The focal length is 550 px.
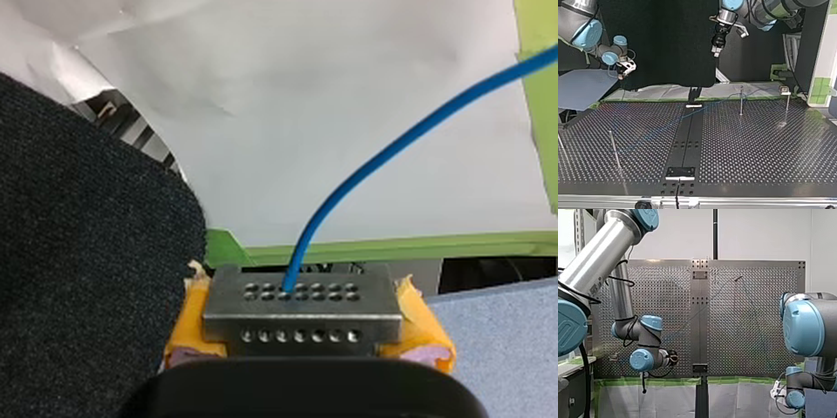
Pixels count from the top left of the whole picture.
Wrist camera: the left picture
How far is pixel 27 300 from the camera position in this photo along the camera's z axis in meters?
0.35

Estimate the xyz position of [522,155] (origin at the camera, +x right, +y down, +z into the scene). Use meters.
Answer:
(0.128, -0.028, 0.286)

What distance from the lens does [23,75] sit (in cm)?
39.8

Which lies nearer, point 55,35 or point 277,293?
point 277,293

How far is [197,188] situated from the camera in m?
0.43

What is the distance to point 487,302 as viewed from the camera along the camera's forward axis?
34.6cm

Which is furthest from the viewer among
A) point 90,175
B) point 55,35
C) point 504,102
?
point 90,175

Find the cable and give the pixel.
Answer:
[369,168]

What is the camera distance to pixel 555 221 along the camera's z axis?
0.32 m

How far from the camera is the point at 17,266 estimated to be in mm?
353

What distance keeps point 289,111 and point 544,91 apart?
5.43 inches

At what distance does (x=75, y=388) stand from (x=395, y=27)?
28.5 centimetres

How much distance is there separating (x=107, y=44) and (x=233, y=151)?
105mm

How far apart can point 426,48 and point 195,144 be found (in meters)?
0.19

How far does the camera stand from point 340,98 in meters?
0.30

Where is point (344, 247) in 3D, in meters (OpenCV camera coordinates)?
(0.050, 0.030, 0.413)

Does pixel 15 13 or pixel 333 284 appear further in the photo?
pixel 15 13

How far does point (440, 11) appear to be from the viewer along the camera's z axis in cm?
24.3
